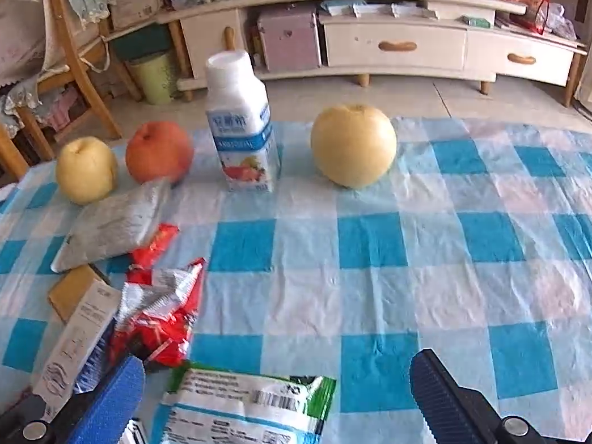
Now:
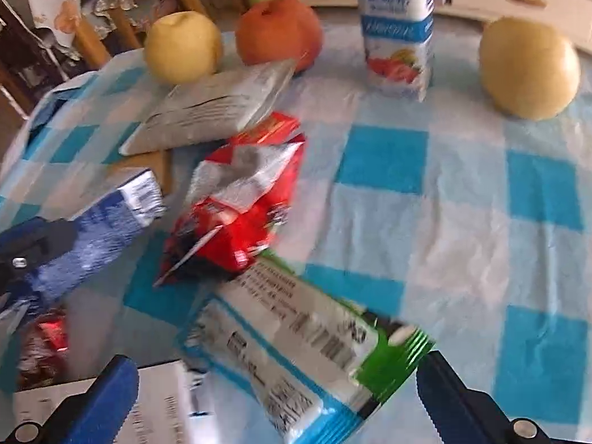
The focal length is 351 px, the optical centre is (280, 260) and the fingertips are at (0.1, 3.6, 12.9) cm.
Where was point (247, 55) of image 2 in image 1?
[135, 176]
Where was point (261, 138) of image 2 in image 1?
[152, 247]
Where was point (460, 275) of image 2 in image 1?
[302, 322]
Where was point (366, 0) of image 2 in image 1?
[214, 125]
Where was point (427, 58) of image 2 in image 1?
[269, 158]
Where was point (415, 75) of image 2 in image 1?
[261, 174]
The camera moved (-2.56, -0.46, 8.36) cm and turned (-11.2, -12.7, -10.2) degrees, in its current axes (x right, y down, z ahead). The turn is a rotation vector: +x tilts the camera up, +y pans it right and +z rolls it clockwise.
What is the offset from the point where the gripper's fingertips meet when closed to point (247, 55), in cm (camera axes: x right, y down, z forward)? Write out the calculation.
In image 1: (135, 176)
Lens distortion: too large to triangulate
Depth ≈ 26.2 cm
Right of the camera ≈ -2.8 cm
Down from the camera ≈ -17.5 cm
From the fingertips = (right, down, depth) - fingertips = (-2.8, -17.5, 26.2) - (0.1, 3.6, 12.9) = (-2.9, -21.1, 13.3) cm
Would closing now pinch that exact spot? no
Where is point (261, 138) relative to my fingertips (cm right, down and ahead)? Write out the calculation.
In image 1: (152, 247)
Lens distortion: too large to triangulate
Depth ≈ 21.3 cm
Right of the camera ≈ -1.2 cm
Down from the camera ≈ -7.8 cm
From the fingertips = (right, down, depth) - fingertips = (-1.2, -7.8, 21.3) - (0.1, 3.6, 12.9) = (-1.3, -11.4, 8.4) cm
Would closing now pinch that exact spot? no
